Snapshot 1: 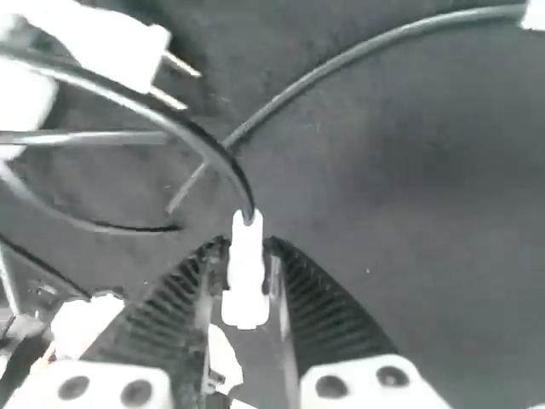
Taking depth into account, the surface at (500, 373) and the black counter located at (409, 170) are 0.155 meters apart.
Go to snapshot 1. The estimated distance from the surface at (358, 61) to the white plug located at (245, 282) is 0.075 meters.
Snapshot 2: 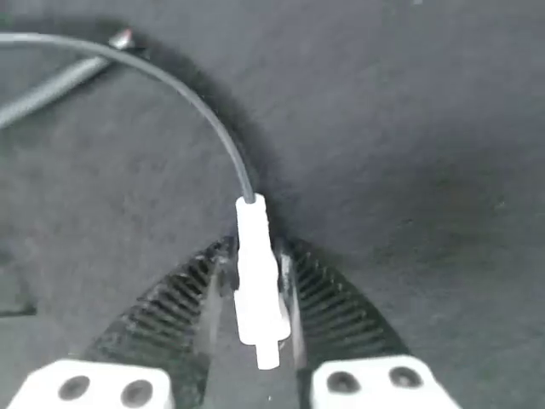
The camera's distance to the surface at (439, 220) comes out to 0.112 meters.
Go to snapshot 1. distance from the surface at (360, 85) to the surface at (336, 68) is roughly 0.009 meters
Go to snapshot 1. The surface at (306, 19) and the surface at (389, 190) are 0.069 meters apart.
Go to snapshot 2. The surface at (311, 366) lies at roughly 0.078 meters from the camera.
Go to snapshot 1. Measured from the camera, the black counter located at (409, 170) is 0.138 meters away.
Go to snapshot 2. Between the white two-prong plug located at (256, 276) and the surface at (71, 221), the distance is 0.062 meters.
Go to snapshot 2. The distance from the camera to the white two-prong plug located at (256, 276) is 0.117 meters.
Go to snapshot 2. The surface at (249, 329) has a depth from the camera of 0.123 meters.
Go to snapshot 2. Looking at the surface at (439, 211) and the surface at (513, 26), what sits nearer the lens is the surface at (513, 26).
